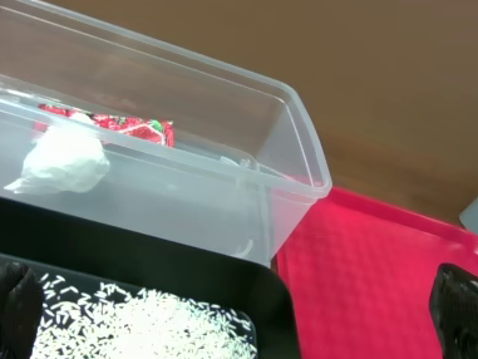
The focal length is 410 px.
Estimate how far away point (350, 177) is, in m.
0.542
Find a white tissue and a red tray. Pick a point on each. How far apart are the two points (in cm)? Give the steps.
White tissue: pixel (67, 165), depth ≈ 25.7 cm
Red tray: pixel (365, 250), depth ≈ 41.1 cm
Difference across the image ≈ 25.6 cm
Depth difference = 41.1 - 25.7 = 15.4 cm
Straight-line distance = √(difference across the image² + depth difference²) = √(25.6² + 15.4²) = 29.9 cm
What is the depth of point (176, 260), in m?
0.275
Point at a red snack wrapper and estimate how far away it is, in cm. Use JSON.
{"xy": [142, 127], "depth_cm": 41.8}
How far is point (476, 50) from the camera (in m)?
0.598
